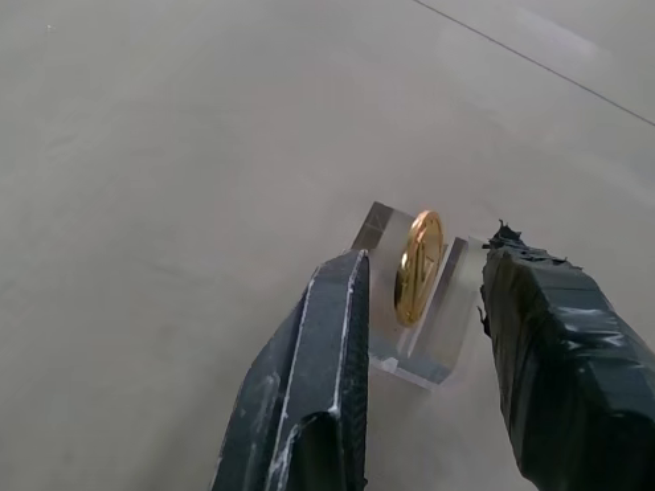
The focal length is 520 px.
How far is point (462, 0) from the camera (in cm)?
18.7
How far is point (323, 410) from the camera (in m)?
0.060
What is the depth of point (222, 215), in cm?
12.8
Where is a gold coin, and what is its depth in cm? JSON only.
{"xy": [418, 265], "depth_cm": 11.7}
